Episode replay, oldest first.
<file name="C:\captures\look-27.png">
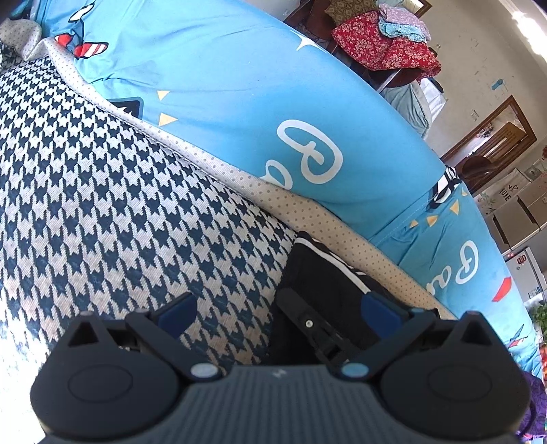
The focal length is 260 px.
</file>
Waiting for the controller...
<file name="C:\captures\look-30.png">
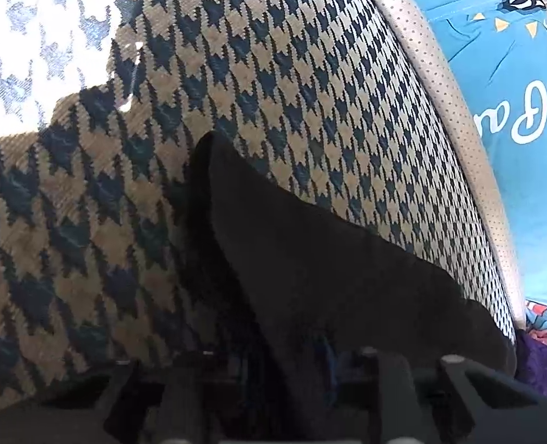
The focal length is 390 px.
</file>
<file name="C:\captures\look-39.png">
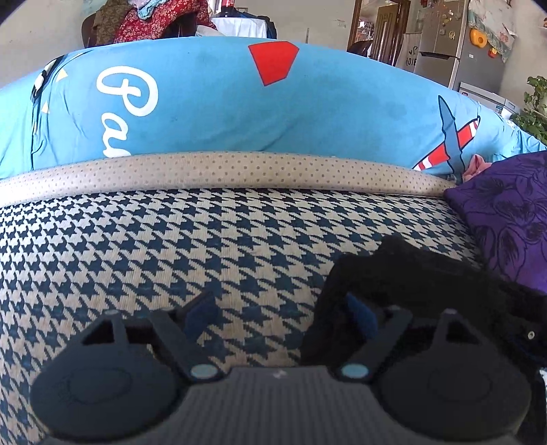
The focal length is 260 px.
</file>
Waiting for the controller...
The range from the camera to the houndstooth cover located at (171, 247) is 7.6in.
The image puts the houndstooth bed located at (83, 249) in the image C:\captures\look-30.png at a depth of 4.6in.
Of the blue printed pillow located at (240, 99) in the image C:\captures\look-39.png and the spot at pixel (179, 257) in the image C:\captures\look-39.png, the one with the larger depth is the blue printed pillow located at (240, 99) in the image C:\captures\look-39.png.
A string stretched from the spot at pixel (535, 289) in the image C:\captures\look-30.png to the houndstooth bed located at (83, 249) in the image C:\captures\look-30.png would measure 28.9in.
